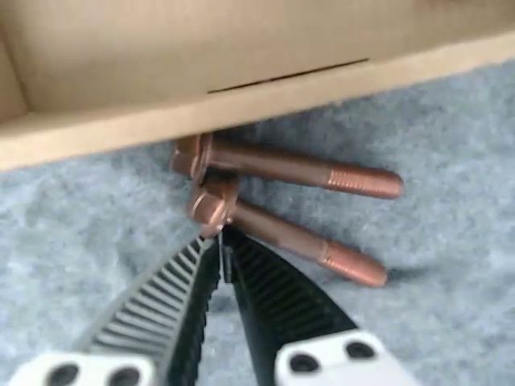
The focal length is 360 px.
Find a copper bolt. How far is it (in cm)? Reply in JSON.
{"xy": [197, 152], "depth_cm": 11.8}
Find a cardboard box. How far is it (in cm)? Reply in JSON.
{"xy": [100, 75], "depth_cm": 11.8}
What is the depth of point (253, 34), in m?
0.119
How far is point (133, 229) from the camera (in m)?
0.134
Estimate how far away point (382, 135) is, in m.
0.135
